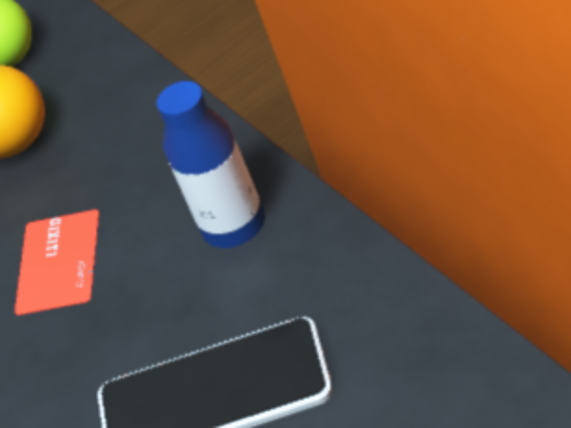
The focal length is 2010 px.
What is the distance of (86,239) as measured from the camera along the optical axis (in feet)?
4.578

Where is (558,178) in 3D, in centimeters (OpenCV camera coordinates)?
(22.0, -2.8, 161.8)

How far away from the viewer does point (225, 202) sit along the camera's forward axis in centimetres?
132.3

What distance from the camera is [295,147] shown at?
108.66 inches

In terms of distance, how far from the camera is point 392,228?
205.2cm

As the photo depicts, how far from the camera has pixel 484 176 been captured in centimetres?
175.0

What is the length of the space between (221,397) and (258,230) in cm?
14.7

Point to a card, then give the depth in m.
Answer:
(58,262), 1.388 m

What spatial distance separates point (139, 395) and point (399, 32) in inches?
21.45

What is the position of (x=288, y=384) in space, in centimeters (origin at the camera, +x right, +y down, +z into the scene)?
(0.2, 10.5, 124.5)

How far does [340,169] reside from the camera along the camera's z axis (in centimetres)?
207.3

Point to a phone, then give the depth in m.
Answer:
[214, 393], 1.256 m

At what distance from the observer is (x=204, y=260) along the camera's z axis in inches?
53.18

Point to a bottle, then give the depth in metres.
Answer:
(208, 167), 1.300 metres

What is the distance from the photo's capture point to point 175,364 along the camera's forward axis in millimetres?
1282
